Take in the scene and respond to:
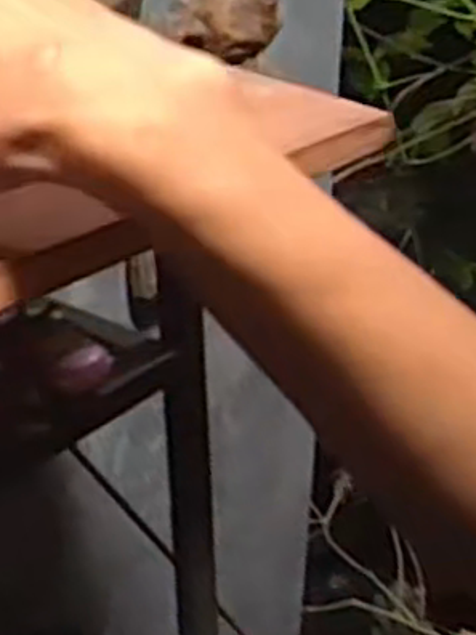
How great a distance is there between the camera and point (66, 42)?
0.28m

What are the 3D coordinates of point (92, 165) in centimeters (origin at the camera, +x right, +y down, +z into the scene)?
(-3.7, -3.9, 27.6)

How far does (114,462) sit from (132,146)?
2.347 feet

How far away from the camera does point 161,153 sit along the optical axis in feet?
0.90

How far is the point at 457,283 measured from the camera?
147.1 centimetres

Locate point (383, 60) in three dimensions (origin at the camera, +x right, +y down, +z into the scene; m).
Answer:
(0.175, -0.310, 1.267)

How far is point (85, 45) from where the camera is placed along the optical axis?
0.921 feet

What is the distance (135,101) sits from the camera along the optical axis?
276 millimetres

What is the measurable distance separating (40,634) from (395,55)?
2.580 ft

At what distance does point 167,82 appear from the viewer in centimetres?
28.4

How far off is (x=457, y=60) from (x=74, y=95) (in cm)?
104.0

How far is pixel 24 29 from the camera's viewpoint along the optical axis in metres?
0.28

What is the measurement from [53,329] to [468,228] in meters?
0.95

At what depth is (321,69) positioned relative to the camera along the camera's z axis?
1.02 m

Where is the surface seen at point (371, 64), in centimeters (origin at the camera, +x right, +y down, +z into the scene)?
(15.7, -29.8, 124.4)

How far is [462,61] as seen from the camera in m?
1.23
